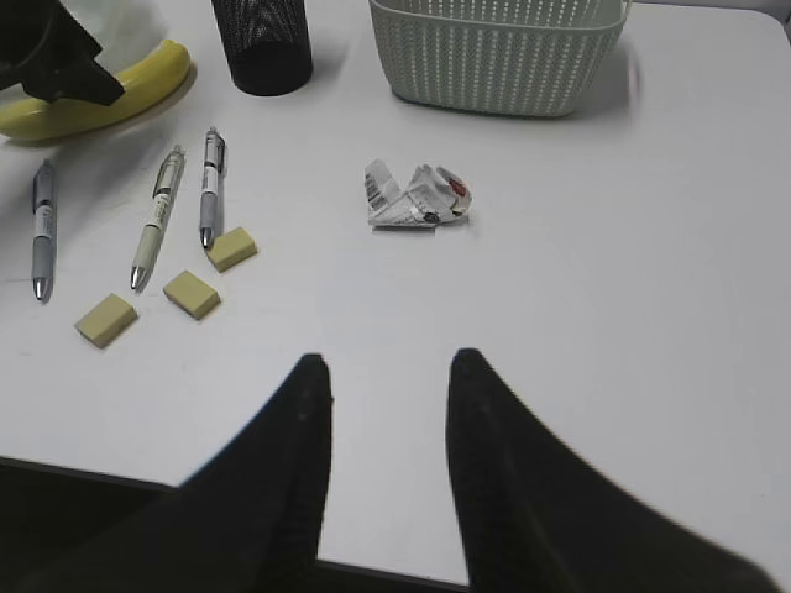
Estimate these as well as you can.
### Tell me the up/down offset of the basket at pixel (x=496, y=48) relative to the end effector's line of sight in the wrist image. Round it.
In the wrist view, the vertical jog that puts the tool tip in line with the basket at pixel (x=496, y=48) is 4 centimeters up.

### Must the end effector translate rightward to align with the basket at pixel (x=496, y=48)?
Yes.

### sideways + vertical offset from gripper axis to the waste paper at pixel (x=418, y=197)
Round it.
To center the waste paper at pixel (x=418, y=197) on the tool axis, the gripper moves 2 centimeters right and 6 centimeters down.

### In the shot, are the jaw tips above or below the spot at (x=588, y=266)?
In the shot, the jaw tips are below the spot at (x=588, y=266).

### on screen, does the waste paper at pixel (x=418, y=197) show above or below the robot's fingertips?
The waste paper at pixel (x=418, y=197) appears above the robot's fingertips in the photo.

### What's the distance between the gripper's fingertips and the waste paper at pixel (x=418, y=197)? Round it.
The separation between the fingertips and the waste paper at pixel (x=418, y=197) measures 32 centimeters.

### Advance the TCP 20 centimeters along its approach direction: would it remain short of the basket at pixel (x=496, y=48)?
Yes.

